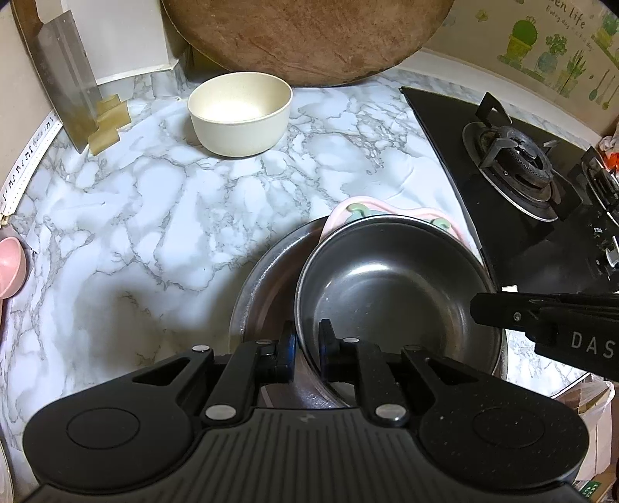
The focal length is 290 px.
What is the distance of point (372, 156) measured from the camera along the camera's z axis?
0.319m

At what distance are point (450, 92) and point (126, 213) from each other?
1.900 feet

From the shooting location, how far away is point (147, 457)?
4.0 cm

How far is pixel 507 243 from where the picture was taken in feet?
0.898

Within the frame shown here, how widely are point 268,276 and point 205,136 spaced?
0.181 metres

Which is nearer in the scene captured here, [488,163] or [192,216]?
[192,216]

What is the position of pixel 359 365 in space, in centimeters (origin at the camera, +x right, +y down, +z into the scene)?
(1.7, 3.4, 8.5)

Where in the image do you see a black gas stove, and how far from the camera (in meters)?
(515, 163), 0.306 meters

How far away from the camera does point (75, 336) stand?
0.186 m

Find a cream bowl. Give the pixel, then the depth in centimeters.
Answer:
(239, 112), 32.3 centimeters

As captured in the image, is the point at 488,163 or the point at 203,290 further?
the point at 488,163

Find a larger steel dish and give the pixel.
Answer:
(266, 286)

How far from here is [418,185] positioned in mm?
306

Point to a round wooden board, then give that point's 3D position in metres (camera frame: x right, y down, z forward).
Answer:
(305,39), at (-0.002, -0.289, 0.305)

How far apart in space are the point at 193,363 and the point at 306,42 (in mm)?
395

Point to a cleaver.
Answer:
(61, 74)

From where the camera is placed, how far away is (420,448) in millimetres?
46

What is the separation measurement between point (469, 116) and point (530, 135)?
18.9cm

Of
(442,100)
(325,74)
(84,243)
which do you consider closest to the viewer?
(84,243)

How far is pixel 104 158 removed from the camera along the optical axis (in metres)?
0.283

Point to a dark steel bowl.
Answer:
(395, 294)

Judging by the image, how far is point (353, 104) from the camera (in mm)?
372

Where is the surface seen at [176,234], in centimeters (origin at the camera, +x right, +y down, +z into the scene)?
(-11.8, -2.0, 24.4)
